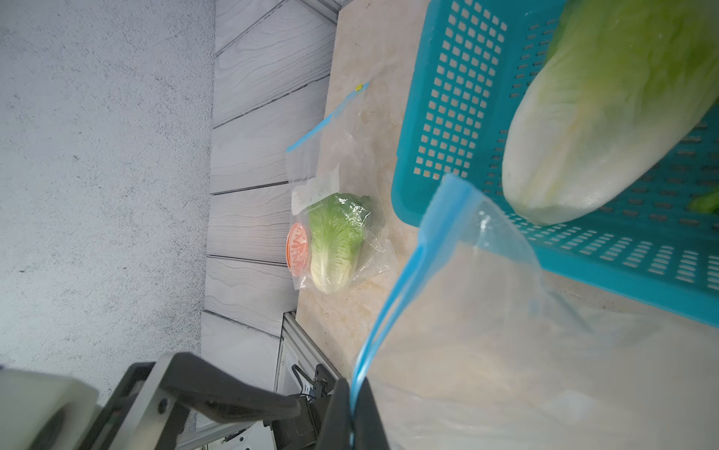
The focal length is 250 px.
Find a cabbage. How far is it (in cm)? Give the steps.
Pixel: (338, 214)
Endpoints: (338, 194), (338, 290)
Apparent size = 290 - 194 = 96 px
Actual size ~ 15.8 cm
Distance = focal length * actual size / apparent size = 250 * 15.8 / 96 = 41.1 cm
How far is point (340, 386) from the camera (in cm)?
8.3
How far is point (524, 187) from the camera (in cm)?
19.5
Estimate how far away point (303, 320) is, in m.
0.641
